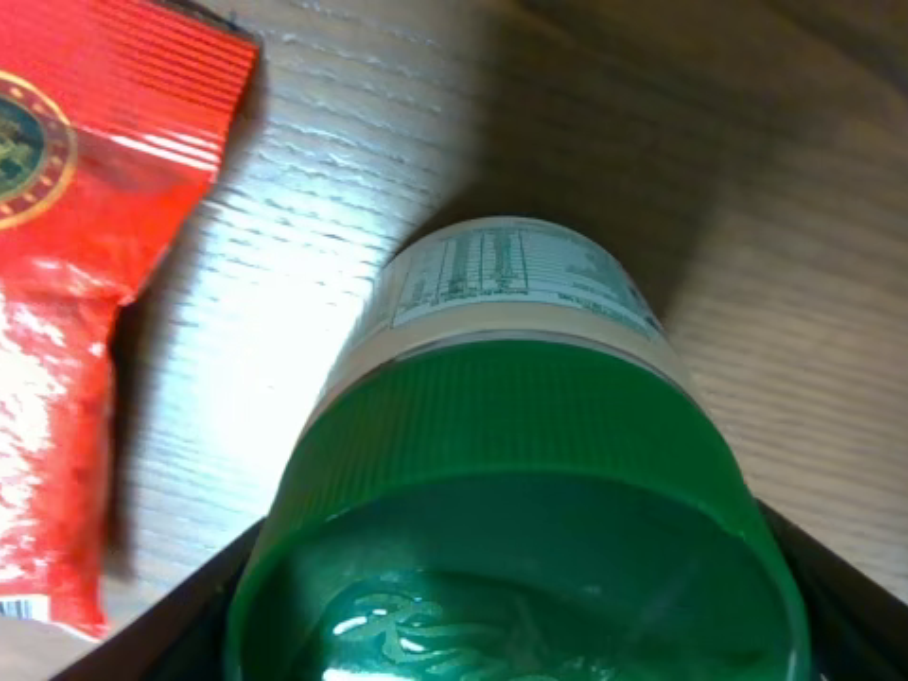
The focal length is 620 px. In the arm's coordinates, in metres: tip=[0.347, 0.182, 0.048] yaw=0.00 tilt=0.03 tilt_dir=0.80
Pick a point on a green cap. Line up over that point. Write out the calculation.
Green cap: at (521, 551)
Where the gripper would land: (491, 387)
Offset right in the picture: about 0.002 m
Offset up in the picture: about 0.029 m (measured in the arm's xy plane; from this camera angle, the point appears below the landing spot)
Picture right, in the arm's axes = (cos(yaw), sin(yaw)) = (cos(0.00), sin(0.00)) = (1.000, 0.000)
Picture up, in the arm's axes = (-sin(yaw), cos(yaw)) = (0.000, 1.000)
Move = offset right * picture right + offset up * picture up = 0.002 * (1.000, 0.000) + 0.029 * (0.000, 1.000) = (0.002, 0.029) m
Target = tip + move = (0.347, 0.182) + (0.002, 0.029) = (0.349, 0.211) m
Distance to move = sqrt(0.002^2 + 0.029^2) = 0.029 m
Lined up before the move (within 0.02 m)? 0.029 >= 0.02, so no
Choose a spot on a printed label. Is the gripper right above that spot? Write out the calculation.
Printed label: at (502, 284)
Where the gripper would land: (491, 387)
Offset right in the picture: about 0.001 m
Offset up in the picture: about 0.042 m
Picture right, in the arm's axes = (cos(yaw), sin(yaw)) = (cos(0.00), sin(0.00)) = (1.000, 0.000)
Picture up, in the arm's axes = (-sin(yaw), cos(yaw)) = (0.000, 1.000)
Move = offset right * picture right + offset up * picture up = 0.001 * (1.000, 0.000) + 0.042 * (0.000, 1.000) = (0.001, 0.042) m
Target = tip + move = (0.347, 0.182) + (0.001, 0.042) = (0.348, 0.224) m
Distance to move = sqrt(0.001^2 + 0.042^2) = 0.042 m
Lined up (within 0.02 m)? 0.042 >= 0.02, so no
